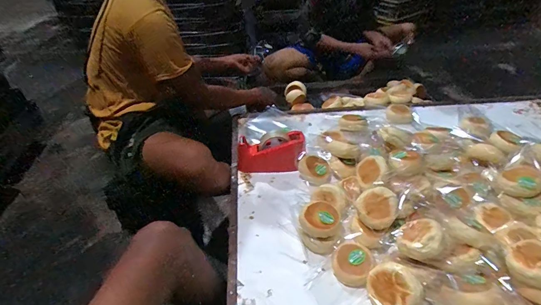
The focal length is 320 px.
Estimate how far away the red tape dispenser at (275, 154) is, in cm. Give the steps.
Edges: (237, 153), (305, 149)
True size ≈ 20.4 cm
Size in the image = √((305 - 237)² + (153 - 149)²) = 68 px
Depth = focal length · true size / size in the image = 320 · 20.4 / 68 = 96.0 cm
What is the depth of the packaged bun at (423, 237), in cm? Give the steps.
Edges: (395, 242), (444, 242)
True size ≈ 10.2 cm
Size in the image = 444 - 395 = 49 px
Depth = focal length · true size / size in the image = 320 · 10.2 / 49 = 66.6 cm
